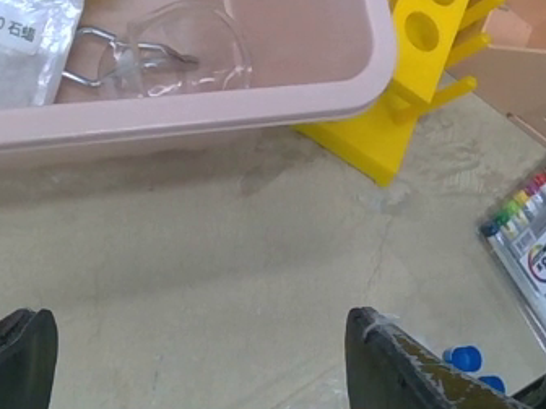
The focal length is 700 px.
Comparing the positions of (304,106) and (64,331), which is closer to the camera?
(304,106)

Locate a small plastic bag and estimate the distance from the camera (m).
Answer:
(7, 21), 0.329 m

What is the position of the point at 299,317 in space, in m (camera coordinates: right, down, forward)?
(0.015, 0.065, 0.403)

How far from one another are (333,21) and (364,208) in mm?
163

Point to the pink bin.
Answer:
(314, 85)

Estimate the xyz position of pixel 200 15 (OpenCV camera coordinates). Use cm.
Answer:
(-4.0, -10.3, 38.0)

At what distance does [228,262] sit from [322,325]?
2.69 inches

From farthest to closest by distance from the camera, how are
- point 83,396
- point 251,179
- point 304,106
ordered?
point 251,179 > point 83,396 > point 304,106

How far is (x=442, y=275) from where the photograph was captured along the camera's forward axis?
17.87 inches

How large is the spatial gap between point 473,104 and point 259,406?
259 millimetres

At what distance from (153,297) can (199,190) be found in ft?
0.215

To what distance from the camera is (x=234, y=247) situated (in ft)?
1.294

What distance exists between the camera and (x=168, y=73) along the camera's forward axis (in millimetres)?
377

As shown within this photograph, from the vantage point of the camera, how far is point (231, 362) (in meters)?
0.380

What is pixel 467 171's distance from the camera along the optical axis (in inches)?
18.94

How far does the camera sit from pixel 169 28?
1.254ft

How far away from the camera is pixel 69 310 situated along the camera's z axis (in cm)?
34.7

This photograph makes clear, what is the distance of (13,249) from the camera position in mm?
341

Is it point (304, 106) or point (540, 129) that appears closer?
point (304, 106)
